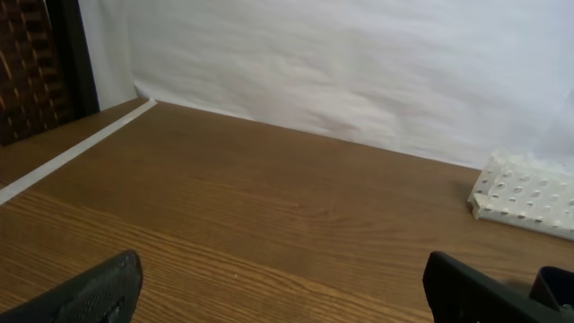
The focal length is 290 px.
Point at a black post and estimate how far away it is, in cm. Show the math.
Position in the image: (66, 54)
Opposite edges: (60, 60), (89, 53)
Size in pixels = √((89 - 60)² + (60 - 53)²) = 30 px
Actual size ≈ 6.5 cm
Distance from the camera = focal length · actual size / size in pixels = 290 · 6.5 / 30 = 62.8 cm
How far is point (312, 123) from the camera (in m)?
0.64
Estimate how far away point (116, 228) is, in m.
0.34
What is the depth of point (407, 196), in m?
0.47
